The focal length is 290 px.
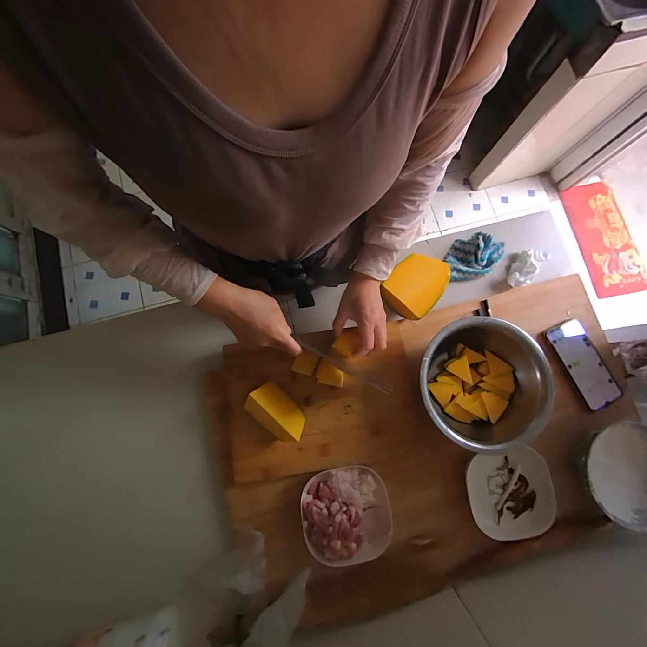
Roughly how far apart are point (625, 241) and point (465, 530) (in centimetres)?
176.7

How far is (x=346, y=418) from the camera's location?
507 millimetres

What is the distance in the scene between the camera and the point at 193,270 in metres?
0.351

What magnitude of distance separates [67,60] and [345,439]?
1.700 feet

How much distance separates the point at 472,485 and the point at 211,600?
1.522 ft

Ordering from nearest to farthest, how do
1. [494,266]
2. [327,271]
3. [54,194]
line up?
[54,194] < [327,271] < [494,266]

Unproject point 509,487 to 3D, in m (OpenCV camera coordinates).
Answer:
(0.326, 0.287, 0.503)

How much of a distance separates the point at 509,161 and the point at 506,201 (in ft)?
0.622

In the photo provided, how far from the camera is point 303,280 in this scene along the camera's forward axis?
0.461 metres

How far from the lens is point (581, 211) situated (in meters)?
1.512

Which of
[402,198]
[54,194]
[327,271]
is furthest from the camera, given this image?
[327,271]

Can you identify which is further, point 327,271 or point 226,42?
point 327,271

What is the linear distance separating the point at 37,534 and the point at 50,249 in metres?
1.307

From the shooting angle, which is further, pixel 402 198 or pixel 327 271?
pixel 327 271

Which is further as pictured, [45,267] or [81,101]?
[45,267]

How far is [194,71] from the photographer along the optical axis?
0.163m

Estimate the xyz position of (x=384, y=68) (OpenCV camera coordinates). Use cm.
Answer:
(4.0, -16.8, 18.9)

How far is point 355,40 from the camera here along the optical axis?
0.174 m

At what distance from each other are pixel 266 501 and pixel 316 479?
0.092 m

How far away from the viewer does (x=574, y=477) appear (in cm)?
50.3

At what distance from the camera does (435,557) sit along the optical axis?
47.3cm

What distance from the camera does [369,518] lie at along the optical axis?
18.75 inches

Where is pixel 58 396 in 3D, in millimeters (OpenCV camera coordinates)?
(-604, 167, 654)
